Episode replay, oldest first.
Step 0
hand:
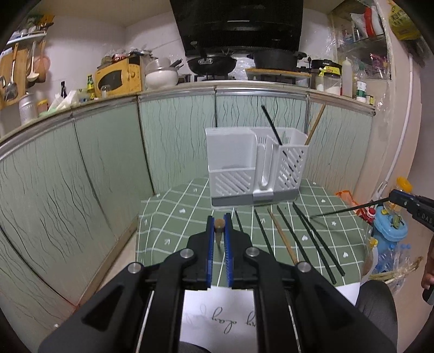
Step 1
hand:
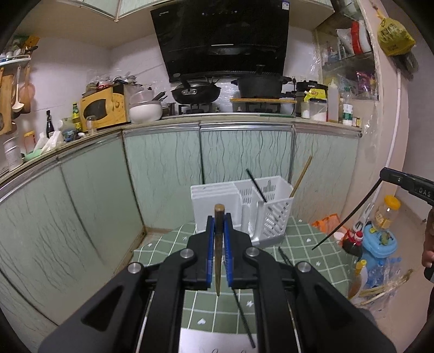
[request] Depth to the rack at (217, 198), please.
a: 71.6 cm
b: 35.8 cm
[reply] b
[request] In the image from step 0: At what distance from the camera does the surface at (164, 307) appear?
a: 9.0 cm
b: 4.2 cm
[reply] b
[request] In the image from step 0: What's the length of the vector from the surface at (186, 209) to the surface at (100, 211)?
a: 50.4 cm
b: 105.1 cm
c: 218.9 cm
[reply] a
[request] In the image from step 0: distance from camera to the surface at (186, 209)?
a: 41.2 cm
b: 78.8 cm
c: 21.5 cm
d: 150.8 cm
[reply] a
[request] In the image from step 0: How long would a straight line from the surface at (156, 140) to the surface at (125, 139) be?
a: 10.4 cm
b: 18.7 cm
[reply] b
